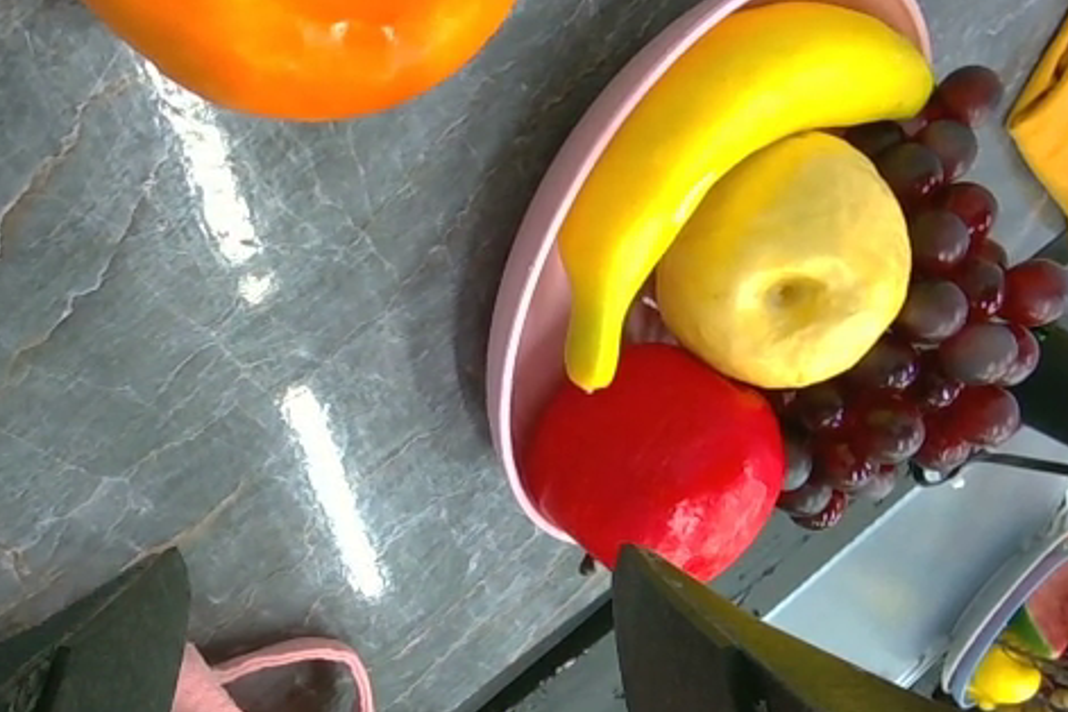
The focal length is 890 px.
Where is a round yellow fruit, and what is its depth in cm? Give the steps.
Position in the image: (785, 273)
Edge pixels: (710, 364), (873, 169)
Span in pixels = √((873 − 710)² + (364 − 169)²) = 254 px
Actual span ≈ 6.9 cm
Depth = focal length × actual span ÷ span in pixels = 890 × 6.9 ÷ 254 = 24.2 cm
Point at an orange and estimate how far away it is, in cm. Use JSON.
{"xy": [282, 12], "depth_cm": 12.9}
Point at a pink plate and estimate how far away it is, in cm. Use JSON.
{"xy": [513, 368], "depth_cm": 24.4}
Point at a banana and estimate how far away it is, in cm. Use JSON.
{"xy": [781, 69], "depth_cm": 22.7}
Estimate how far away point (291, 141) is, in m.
0.20
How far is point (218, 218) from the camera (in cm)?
20.2
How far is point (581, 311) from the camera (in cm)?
24.2
